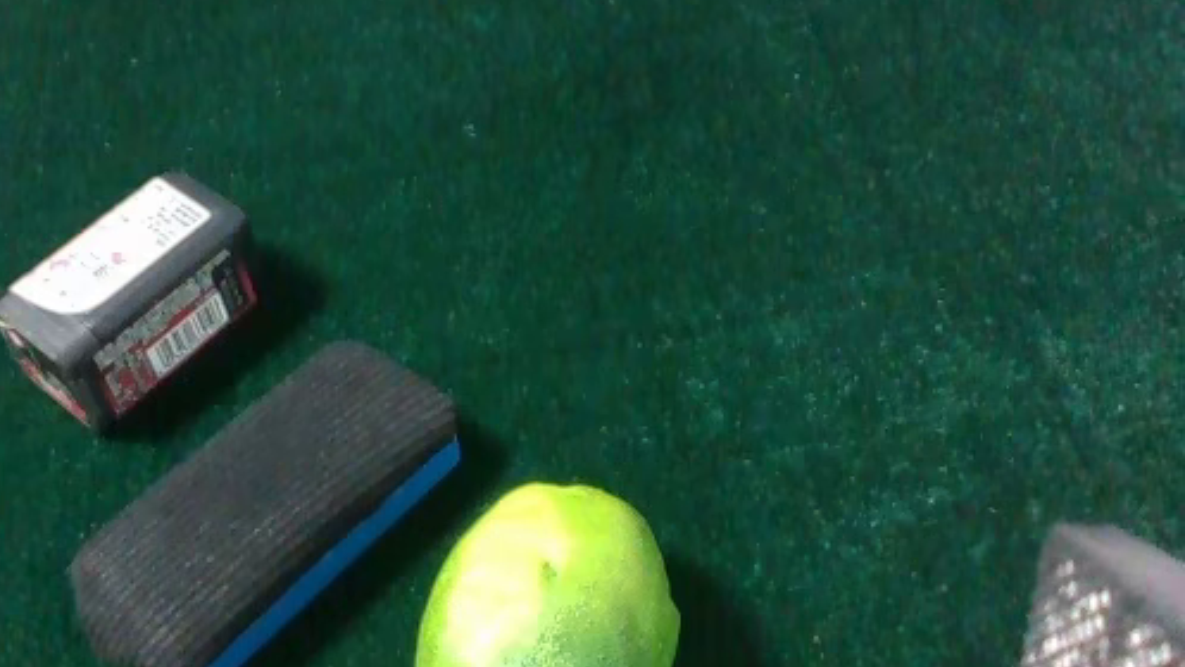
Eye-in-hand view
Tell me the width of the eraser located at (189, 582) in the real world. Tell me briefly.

5.5 cm, roughly.

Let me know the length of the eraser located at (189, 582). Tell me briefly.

About 11.9 cm, I think.

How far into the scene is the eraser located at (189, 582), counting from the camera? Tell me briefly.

Roughly 39.9 cm.

